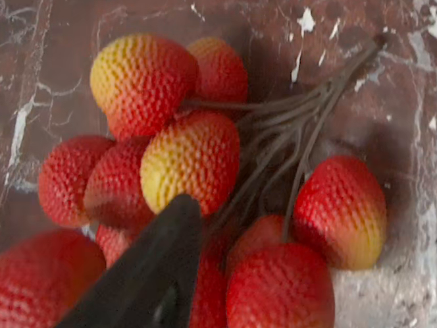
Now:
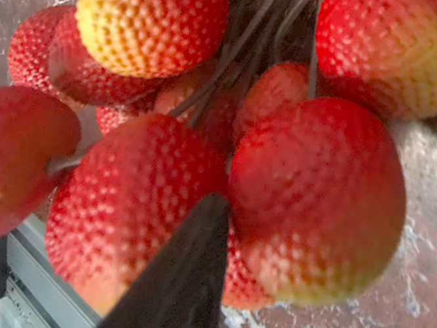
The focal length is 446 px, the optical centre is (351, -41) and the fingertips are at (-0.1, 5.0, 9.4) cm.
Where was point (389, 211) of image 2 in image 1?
[325, 323]
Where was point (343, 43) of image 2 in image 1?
[321, 215]
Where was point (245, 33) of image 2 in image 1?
[243, 186]
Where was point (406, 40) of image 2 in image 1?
[359, 223]
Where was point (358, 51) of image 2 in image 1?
[330, 224]
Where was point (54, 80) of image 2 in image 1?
[94, 206]
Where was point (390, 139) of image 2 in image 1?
[333, 286]
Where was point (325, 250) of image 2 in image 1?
out of view
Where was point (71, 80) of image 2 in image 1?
[110, 210]
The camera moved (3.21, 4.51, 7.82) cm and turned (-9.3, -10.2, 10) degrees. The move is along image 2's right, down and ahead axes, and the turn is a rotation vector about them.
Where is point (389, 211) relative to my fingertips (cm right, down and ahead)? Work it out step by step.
Match in image 1: (325, 323)
Lens distortion: small, but non-square pixels can throw off triangulation
Depth ≈ 9.4 cm
Right of the camera ≈ 0.8 cm
Down from the camera ≈ 4.9 cm
Offset = (right, down, depth) - fingertips = (0.8, 4.9, 9.4) - (-0.1, 5.0, 9.4) = (0.9, -0.1, 0.0) cm
Would the fingertips close on that exact spot? yes
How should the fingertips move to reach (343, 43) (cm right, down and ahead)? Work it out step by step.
Match in image 1: (321, 215)
Lens distortion: small, but non-square pixels can throw off triangulation
Depth ≈ 10.2 cm
Right of the camera = (x - centre x) * depth / focal length = (343 - 351) * 10.2 / 446 = -0.2 cm
Down from the camera = (y - centre y) * depth / focal length = (43 - (-41)) * 10.2 / 446 = 1.9 cm
Offset = (right, down, depth) - fingertips = (-0.2, 1.9, 10.2) - (-0.1, 5.0, 9.4) = (-0.1, -3.1, 0.8) cm
Would the fingertips close on that exact spot? no
